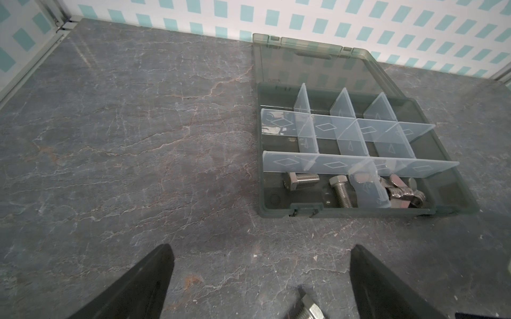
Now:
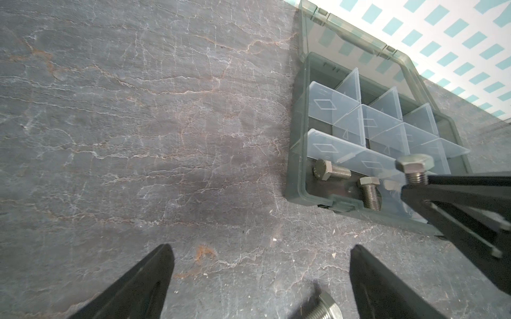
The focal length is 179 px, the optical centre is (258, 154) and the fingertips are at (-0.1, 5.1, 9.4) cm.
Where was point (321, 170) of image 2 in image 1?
[288, 181]
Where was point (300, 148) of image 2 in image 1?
[258, 170]
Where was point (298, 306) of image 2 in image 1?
[285, 313]
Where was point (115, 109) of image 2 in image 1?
[105, 177]
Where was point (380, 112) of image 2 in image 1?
[332, 116]
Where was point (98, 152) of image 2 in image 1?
[95, 216]
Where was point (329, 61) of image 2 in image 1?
[278, 84]
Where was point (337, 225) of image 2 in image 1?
[315, 228]
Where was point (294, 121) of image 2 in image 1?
[258, 144]
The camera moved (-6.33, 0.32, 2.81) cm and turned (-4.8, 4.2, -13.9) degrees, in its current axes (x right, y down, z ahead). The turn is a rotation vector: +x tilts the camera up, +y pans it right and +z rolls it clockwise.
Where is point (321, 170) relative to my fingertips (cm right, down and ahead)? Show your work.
In image 1: (288, 181)
Lens distortion: small
Without the rotation = (288, 181) rotated by (4.8, -4.2, 13.9) degrees = (269, 171)
Shift in x = 269 - 321 = -52 px
Pixels from centre = 269 - 258 = 11 px
Depth = (focal length * move right - pixels from centre * move ahead) / shift = (179 * (-6.33) - 11 * 2.81) / (-52) = (-1133.07 - 30.91) / (-52) = -1163.98 / (-52) = 22.4 cm
Right of the camera ~ 7.9 cm
Down from the camera ~ 1.8 cm
From the fingertips = (right, down, depth) - fingertips = (7.9, 1.8, 22.4) - (-0.1, 5.1, 9.4) = (8.0, -3.3, 13.0) cm
Between the fingers? no
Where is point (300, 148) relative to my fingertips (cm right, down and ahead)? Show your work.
In image 1: (258, 170)
Lens distortion: small
Without the rotation = (258, 170) rotated by (4.8, -4.2, 13.9) degrees = (243, 153)
Shift in x = 243 - 300 = -57 px
Pixels from centre = 243 - 258 = -15 px
Depth = (focal length * move right - pixels from centre * move ahead) / shift = (179 * (-6.33) - (-15) * 2.81) / (-57) = (-1133.07 - (-42.15)) / (-57) = -1090.92 / (-57) = 19.1 cm
Right of the camera ~ 4.4 cm
Down from the camera ~ -0.5 cm
From the fingertips = (right, down, depth) - fingertips = (4.4, -0.5, 19.1) - (-0.1, 5.1, 9.4) = (4.5, -5.6, 9.7) cm
Between the fingers? no
